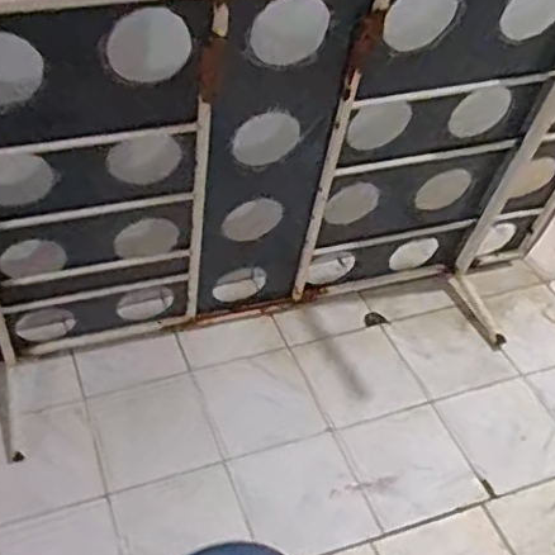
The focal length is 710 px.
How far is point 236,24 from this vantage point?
130.3 cm

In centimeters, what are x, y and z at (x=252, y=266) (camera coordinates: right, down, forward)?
(-7.1, -2.9, 192.8)

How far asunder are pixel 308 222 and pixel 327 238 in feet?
0.316

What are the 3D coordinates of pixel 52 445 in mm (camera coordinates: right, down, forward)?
(-542, 403, 1665)

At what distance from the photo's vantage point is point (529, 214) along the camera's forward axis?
2143 millimetres

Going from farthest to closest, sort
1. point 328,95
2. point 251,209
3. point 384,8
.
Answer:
point 251,209 → point 328,95 → point 384,8

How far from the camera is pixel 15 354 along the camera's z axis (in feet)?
5.879

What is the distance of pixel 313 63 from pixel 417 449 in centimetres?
96.4

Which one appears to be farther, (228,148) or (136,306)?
(136,306)

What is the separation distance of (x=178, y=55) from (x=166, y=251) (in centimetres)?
45.8

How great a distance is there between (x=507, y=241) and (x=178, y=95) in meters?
1.233

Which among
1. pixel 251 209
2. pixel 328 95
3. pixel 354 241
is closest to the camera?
pixel 328 95

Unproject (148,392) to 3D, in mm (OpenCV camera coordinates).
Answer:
(-345, 306, 1869)

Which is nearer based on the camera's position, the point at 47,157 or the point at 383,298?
the point at 47,157

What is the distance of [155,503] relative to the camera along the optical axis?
1.620m

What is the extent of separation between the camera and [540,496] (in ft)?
5.656

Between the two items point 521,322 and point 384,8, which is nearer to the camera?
point 384,8

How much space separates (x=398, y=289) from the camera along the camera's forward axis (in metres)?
2.135

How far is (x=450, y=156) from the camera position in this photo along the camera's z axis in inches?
71.81

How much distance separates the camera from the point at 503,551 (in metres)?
1.620

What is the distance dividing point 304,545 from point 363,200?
855mm

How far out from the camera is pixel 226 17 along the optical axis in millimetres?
1264

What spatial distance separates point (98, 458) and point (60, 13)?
3.399 ft
